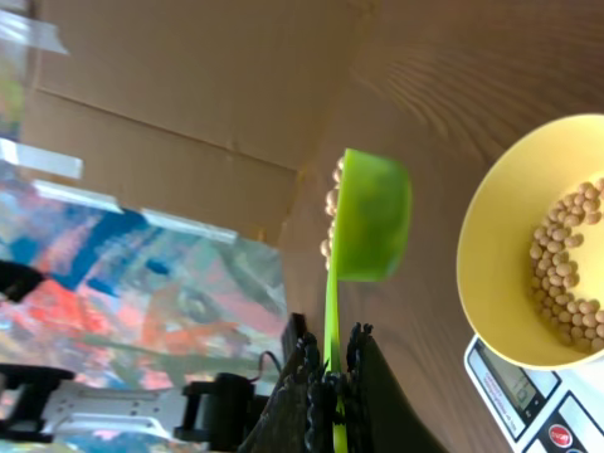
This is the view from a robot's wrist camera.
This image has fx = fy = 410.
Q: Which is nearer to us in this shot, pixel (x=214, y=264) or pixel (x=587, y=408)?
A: pixel (x=587, y=408)
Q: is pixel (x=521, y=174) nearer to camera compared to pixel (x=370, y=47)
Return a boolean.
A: true
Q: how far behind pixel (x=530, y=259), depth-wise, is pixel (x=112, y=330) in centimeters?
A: 92.3 centimeters
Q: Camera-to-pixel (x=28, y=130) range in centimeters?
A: 88.6 centimeters
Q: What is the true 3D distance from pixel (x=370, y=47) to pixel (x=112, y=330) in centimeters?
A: 98.6 centimeters
